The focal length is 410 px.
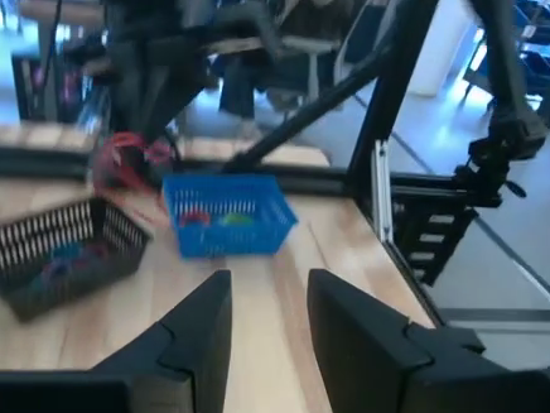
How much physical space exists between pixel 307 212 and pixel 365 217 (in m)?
0.093

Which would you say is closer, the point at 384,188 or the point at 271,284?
the point at 271,284

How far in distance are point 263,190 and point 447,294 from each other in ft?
5.205

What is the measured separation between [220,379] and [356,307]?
0.031 meters

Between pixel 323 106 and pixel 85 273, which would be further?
pixel 323 106

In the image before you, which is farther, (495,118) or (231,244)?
(495,118)

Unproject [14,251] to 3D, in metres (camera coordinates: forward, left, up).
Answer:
(0.412, 0.280, -0.049)

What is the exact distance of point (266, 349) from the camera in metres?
0.404

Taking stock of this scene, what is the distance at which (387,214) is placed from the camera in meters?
0.626

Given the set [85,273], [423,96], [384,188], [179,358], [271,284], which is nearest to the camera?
[179,358]

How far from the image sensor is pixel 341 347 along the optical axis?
0.271 ft

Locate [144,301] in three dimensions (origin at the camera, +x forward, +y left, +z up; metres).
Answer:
(0.421, 0.139, -0.101)

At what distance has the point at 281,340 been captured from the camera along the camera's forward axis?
0.417 meters

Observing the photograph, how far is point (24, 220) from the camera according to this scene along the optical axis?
16.16 inches

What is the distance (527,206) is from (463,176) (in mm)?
2453

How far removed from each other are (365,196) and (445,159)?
2.669 meters

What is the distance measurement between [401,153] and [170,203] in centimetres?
277.4

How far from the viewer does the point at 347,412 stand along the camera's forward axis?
0.081 meters

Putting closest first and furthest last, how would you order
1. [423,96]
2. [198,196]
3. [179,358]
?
[179,358] → [198,196] → [423,96]

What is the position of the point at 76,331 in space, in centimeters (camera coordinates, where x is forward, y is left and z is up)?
(37.1, 19.0, -12.0)

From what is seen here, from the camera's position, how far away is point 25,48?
217.6cm

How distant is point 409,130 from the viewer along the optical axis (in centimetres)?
348.5

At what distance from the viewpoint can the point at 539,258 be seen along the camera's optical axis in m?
2.305
